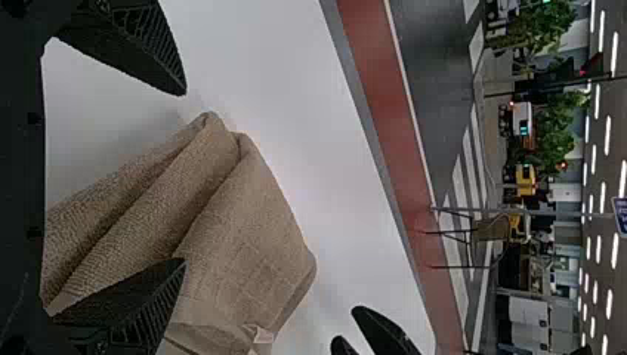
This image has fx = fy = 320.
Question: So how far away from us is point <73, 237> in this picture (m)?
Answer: Around 0.19 meters.

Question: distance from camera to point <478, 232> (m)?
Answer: Around 3.15 meters.

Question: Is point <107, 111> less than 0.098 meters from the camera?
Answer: Nope.

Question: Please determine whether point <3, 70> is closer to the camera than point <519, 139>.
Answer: Yep.

